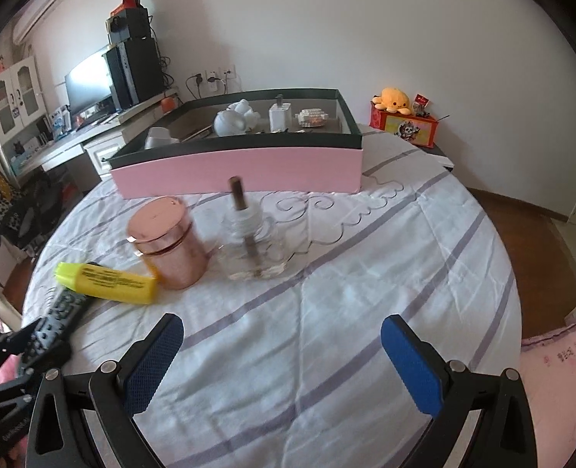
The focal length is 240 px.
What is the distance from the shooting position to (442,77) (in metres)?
0.89

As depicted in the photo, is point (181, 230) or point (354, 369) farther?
point (181, 230)

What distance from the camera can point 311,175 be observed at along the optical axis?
212 millimetres

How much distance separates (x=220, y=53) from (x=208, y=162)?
1210 mm

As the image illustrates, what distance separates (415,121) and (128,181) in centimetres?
119.5

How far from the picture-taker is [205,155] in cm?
20.5

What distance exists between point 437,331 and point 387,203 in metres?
0.12

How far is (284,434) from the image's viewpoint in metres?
0.08

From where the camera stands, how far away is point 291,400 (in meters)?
0.10

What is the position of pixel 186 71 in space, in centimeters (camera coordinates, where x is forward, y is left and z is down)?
(102.4, 55.8, -93.8)

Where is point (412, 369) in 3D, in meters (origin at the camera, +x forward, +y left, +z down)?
(0.071, -0.048, 0.050)

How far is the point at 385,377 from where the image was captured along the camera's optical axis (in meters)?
0.10

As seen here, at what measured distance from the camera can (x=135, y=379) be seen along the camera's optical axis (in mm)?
56

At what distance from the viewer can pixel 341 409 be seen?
3.60 inches

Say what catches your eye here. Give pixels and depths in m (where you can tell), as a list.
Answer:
- jar [170, 243]: 0.131 m
- yellow plush [392, 101]: 0.917 m
- highlighter [108, 282]: 0.135 m
- remote [52, 320]
- bottle [252, 239]: 0.142 m

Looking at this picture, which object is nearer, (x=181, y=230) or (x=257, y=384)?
(x=257, y=384)

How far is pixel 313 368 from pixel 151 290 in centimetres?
11.8

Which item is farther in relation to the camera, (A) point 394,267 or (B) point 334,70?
(B) point 334,70
